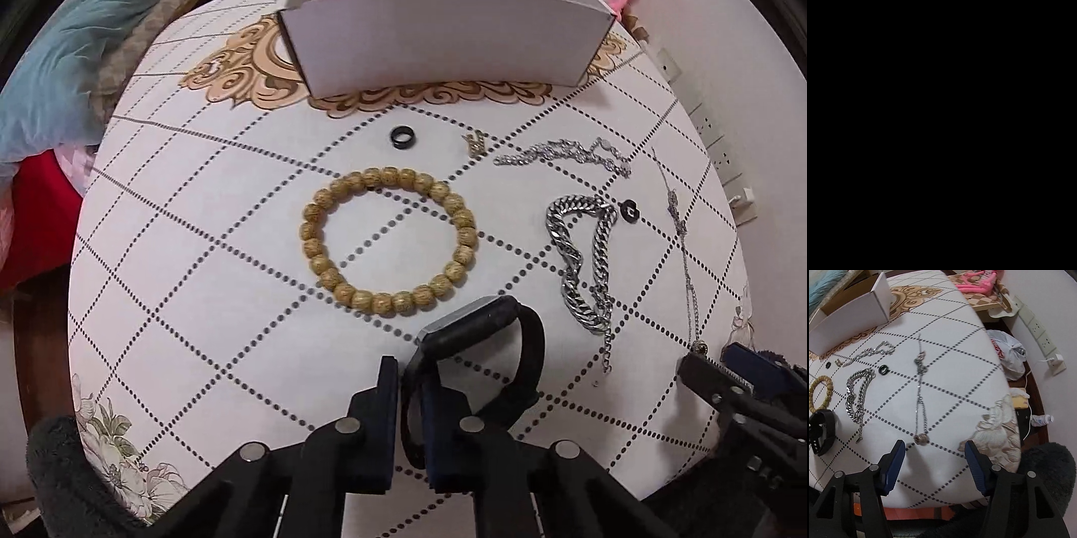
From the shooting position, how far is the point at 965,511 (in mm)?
153

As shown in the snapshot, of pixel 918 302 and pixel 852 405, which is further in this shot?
pixel 918 302

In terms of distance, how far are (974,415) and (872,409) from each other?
11.8cm

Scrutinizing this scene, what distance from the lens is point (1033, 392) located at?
54.3 cm

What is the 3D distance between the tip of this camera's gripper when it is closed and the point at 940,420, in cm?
2.7

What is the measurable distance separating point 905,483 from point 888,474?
69 millimetres

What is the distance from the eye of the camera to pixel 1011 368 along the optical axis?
49.8cm

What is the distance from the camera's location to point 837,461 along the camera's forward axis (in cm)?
12.0

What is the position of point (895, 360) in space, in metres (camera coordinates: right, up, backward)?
(-0.061, 0.056, -0.149)

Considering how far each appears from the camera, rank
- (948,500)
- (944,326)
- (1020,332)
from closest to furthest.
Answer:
(948,500)
(944,326)
(1020,332)

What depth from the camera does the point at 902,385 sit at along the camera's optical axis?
0.142 meters

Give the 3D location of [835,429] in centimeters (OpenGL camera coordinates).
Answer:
(-15.1, -3.4, -13.0)

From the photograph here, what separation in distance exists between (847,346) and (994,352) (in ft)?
0.788

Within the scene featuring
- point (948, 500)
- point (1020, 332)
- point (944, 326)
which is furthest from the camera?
point (1020, 332)

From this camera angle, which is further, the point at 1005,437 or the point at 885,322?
the point at 885,322

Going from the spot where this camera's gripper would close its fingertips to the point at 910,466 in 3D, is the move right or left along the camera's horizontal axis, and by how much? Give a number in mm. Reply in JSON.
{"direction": "left", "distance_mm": 27}

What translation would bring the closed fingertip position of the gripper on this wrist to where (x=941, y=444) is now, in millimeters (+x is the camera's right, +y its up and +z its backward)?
(5, 0, 0)

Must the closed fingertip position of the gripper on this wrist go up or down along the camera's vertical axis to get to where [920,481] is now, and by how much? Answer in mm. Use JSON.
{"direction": "down", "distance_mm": 42}

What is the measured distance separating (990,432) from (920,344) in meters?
0.139

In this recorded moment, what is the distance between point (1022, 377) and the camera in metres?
0.585

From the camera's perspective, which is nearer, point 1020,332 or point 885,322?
point 885,322

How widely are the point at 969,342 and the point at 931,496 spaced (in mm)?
195

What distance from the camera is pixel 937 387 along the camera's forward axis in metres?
0.140

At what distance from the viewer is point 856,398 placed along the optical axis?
13.9cm

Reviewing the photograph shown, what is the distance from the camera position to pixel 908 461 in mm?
123

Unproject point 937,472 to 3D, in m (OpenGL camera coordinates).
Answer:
(-0.006, -0.073, -0.121)

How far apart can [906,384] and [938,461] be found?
0.306 feet
